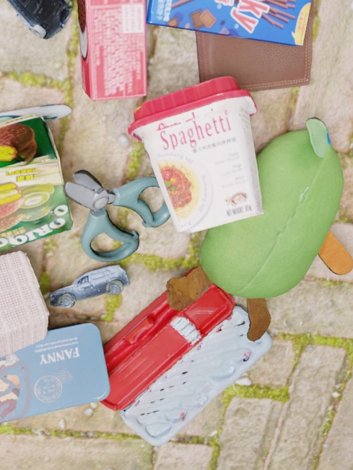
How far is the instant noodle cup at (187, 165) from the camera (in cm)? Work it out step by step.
Edge pixels: (183, 89), (227, 223)
True size ~ 13.5 cm
Size in pixels = sqrt((227 - 183)**2 + (223 - 89)**2) = 141 px
Focal length ~ 660 px
Depth = focal length * true size / size in pixels = 660 * 13.5 / 141 = 63.2 cm
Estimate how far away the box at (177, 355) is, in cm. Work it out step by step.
Edge pixels: (108, 407), (232, 296)
True size ~ 19.8 cm
Size in pixels = sqrt((232 - 108)**2 + (407 - 296)**2) = 166 px
Depth = focal length * true size / size in pixels = 660 * 19.8 / 166 = 78.7 cm
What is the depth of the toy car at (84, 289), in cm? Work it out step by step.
Edge pixels: (48, 297), (127, 275)
True size ~ 8.9 cm
Size in pixels = sqrt((127 - 48)**2 + (297 - 275)**2) = 82 px
Depth = focal length * true size / size in pixels = 660 * 8.9 / 82 = 71.6 cm
